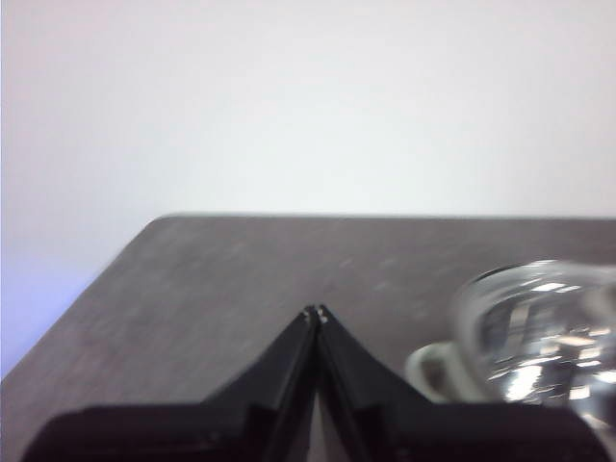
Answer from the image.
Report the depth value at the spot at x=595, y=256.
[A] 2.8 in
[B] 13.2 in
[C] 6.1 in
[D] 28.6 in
[D] 28.6 in

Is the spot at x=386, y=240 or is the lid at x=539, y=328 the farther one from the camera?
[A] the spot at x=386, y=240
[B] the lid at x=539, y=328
[A] the spot at x=386, y=240

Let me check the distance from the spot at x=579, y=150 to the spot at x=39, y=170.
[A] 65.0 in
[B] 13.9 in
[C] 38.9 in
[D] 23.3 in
[C] 38.9 in

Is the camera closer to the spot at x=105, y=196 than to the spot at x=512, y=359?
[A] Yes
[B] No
[B] No

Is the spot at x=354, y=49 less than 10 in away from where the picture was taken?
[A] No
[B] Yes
[A] No

